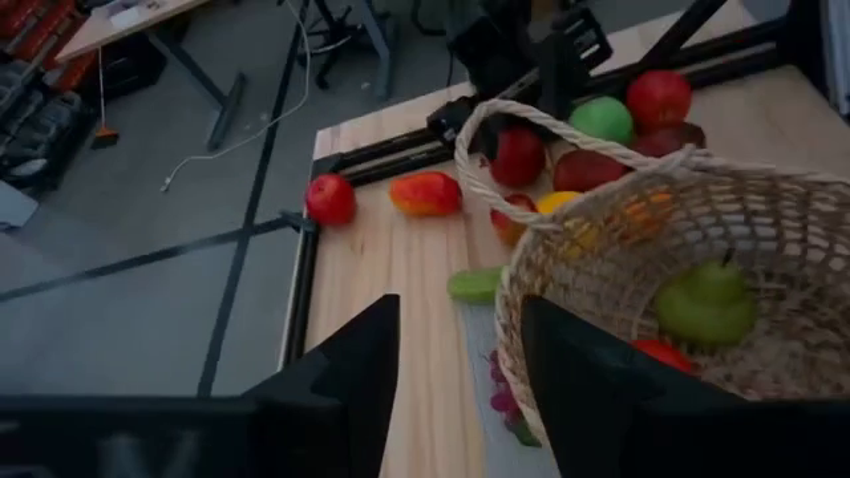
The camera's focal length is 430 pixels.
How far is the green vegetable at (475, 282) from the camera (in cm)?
53.4
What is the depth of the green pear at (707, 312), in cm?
38.3
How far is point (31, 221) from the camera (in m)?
2.991
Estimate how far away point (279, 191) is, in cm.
220.8
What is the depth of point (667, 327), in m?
0.420
